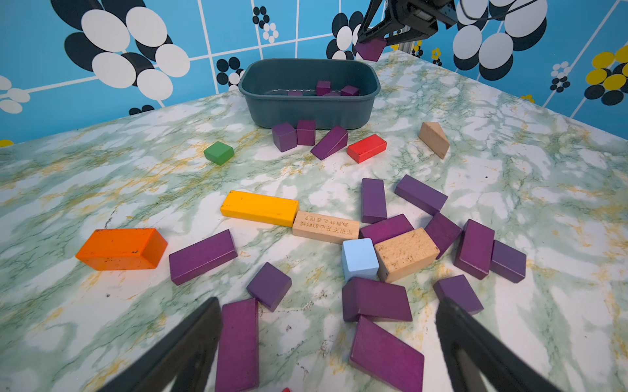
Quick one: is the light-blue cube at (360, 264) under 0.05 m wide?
Yes.
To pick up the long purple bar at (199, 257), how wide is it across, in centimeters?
A grasp on the long purple bar at (199, 257) requires a jaw opening of about 3.1 cm.
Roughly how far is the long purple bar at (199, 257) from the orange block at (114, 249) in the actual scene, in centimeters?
The direct distance between the long purple bar at (199, 257) and the orange block at (114, 249) works out to 7.6 cm.
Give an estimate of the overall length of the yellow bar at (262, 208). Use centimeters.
Measured along its longest side, the yellow bar at (262, 208) is about 9.1 cm.
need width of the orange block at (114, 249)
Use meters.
For the orange block at (114, 249), the width is 0.038 m.
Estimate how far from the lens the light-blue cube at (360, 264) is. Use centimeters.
The estimated depth of the light-blue cube at (360, 264) from the camera is 20.6 cm.
